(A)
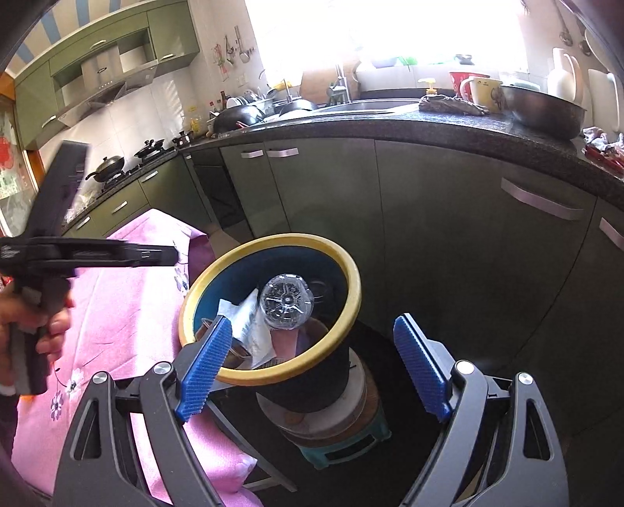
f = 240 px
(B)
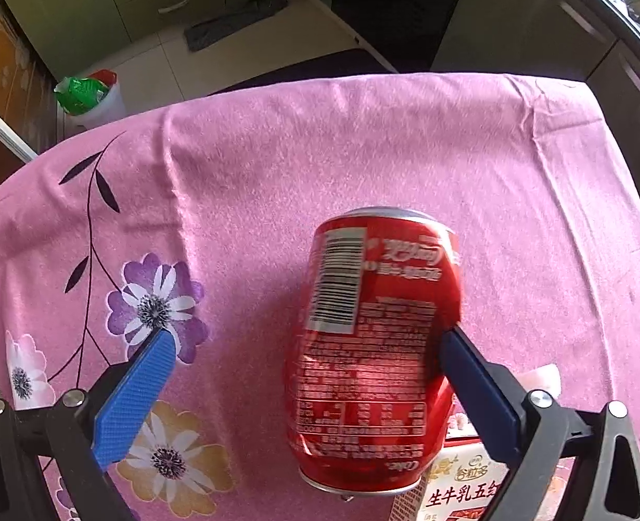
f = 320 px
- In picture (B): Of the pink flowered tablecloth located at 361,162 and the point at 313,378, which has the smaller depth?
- The point at 313,378
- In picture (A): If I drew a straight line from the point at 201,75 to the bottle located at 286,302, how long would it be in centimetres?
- 239.5 centimetres
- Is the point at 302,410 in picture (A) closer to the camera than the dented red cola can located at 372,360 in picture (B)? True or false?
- False
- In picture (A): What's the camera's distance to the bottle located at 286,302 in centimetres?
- 27.2 centimetres
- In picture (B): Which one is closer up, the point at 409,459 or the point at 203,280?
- The point at 409,459
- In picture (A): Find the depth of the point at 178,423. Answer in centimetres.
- 5.0 centimetres
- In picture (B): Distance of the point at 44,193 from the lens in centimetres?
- 13.7 centimetres
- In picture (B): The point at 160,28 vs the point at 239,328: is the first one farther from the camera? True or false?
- True
